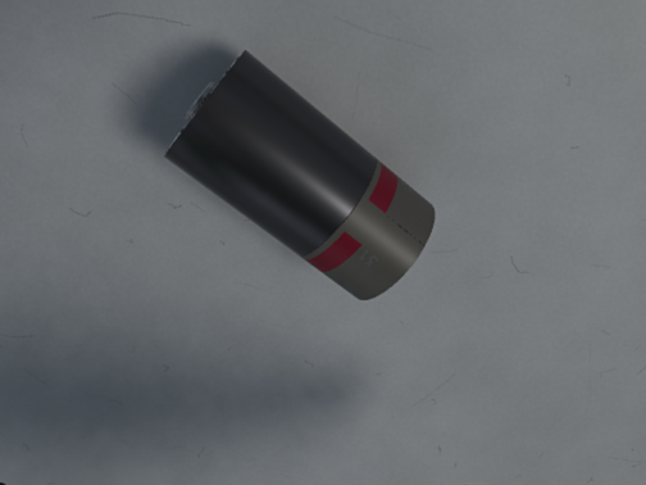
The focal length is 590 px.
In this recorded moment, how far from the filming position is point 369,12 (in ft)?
0.388

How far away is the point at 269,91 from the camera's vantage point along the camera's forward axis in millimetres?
107

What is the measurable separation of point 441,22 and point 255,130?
0.046 m

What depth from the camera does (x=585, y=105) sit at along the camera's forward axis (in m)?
0.126

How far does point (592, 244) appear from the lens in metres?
0.141

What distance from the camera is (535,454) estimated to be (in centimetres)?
17.3

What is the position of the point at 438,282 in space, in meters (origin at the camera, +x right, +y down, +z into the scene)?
(0.029, 0.010, 0.147)

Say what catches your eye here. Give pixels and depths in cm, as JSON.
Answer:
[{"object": "battery", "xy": [303, 180], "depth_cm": 10.8}]

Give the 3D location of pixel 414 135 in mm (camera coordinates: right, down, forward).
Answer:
(20, -24, 130)

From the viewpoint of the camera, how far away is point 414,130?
5.08 inches

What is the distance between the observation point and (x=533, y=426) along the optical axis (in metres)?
0.168

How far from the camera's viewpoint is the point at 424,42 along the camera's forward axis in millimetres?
121
